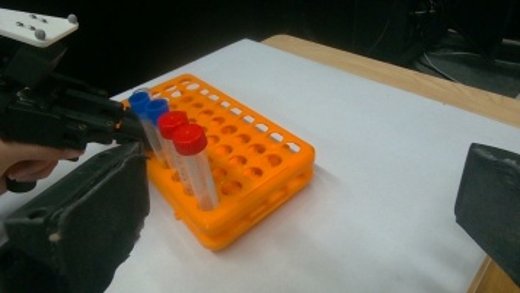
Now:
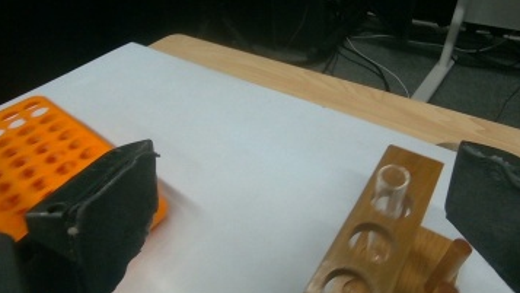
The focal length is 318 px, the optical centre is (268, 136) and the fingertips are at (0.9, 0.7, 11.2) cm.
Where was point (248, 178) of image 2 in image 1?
[380, 159]
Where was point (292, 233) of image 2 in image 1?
[431, 209]
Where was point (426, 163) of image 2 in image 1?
out of view
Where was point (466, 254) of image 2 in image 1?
out of view
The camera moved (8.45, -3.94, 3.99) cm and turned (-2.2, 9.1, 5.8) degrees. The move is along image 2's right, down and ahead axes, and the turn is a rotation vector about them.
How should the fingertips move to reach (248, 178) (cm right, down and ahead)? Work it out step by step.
Same point in image 1: (380, 159)
Lens distortion: small
With the camera's turn undone = (380, 159) rotated by (2.2, -9.1, -5.8) degrees = (327, 138)
Disparity in x = 327 - 248 = 79 px
Pixels from centre = 327 - 268 = 59 px
Depth = (focal length · move right - pixels from centre · move ahead) / disparity = (318 · 8.45 - 59 · 3.99) / 79 = (2687.1 - 235.41) / 79 = 2451.69 / 79 = 31.0 cm
Right of the camera = (x - centre x) · depth / focal length = (248 - 268) · 31.0 / 318 = -1.9 cm
Down from the camera = (y - centre y) · depth / focal length = (178 - 136) · 31.0 / 318 = 4.1 cm
Offset = (right, down, depth) - fingertips = (-1.9, 4.1, 31.0) - (0.9, 0.7, 11.2) = (-2.8, 3.4, 19.8) cm
Between the fingers? no
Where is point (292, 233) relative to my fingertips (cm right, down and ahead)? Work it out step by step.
Same point in image 1: (431, 209)
Lens distortion: small
With the camera's turn undone = (431, 209) rotated by (2.2, -9.1, -5.8) degrees = (376, 179)
Disparity in x = 376 - 292 = 84 px
Pixels from centre = 376 - 268 = 108 px
Depth = (focal length · move right - pixels from centre · move ahead) / disparity = (318 · 8.45 - 108 · 3.99) / 84 = (2687.1 - 430.92) / 84 = 2256.18 / 84 = 26.9 cm
Right of the camera = (x - centre x) · depth / focal length = (292 - 268) · 26.9 / 318 = 2.0 cm
Down from the camera = (y - centre y) · depth / focal length = (233 - 136) · 26.9 / 318 = 8.2 cm
Offset = (right, down, depth) - fingertips = (2.0, 8.2, 26.9) - (0.9, 0.7, 11.2) = (1.1, 7.5, 15.7) cm
Between the fingers? no
